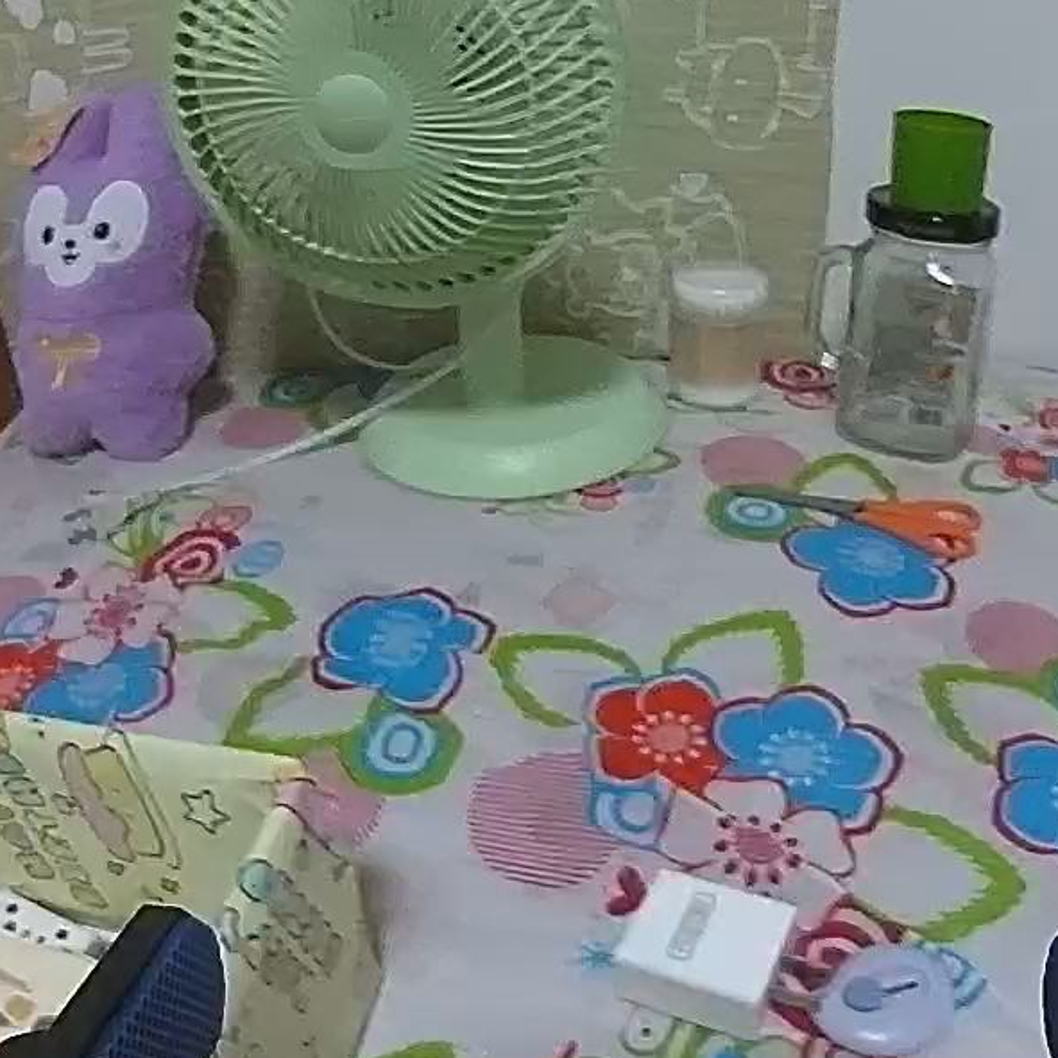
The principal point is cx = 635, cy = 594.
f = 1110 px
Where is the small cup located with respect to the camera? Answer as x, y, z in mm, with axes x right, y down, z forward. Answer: (49, -164, 617)
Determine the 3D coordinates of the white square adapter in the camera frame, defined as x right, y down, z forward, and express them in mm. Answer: (21, 96, 312)
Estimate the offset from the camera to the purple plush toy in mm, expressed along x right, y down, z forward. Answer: (-299, -188, 554)
